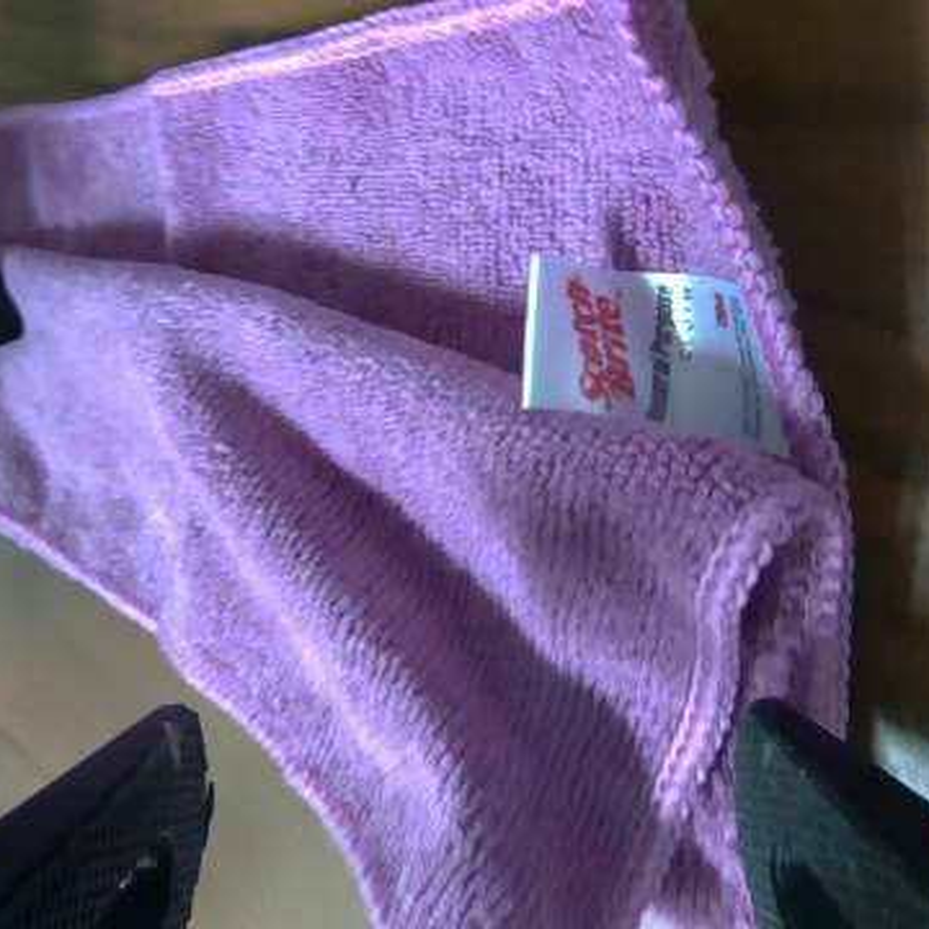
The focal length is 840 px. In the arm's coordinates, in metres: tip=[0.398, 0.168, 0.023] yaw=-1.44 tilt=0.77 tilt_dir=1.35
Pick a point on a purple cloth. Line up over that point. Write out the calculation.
Purple cloth: pixel (486, 594)
Spot straight below the gripper: (564, 705)
Error right in the picture ≈ -0.016 m
Error up in the picture ≈ 0.010 m
Picture right, in the arm's axes = (cos(yaw), sin(yaw)) = (cos(-1.44), sin(-1.44)) = (0.130, -0.991)
Picture up, in the arm's axes = (-sin(yaw), cos(yaw)) = (0.991, 0.130)
Move = error right · picture right + error up · picture up = -0.016 · (0.130, -0.991) + 0.010 · (0.991, 0.130) = (0.008, 0.017) m
Goal = tip + move = (0.398, 0.168) + (0.008, 0.017) = (0.406, 0.185) m
Length of the move = √(0.008² + 0.017²) = 0.019 m
Already lined up (within 0.02 m)? 0.019 < 0.02, so yes
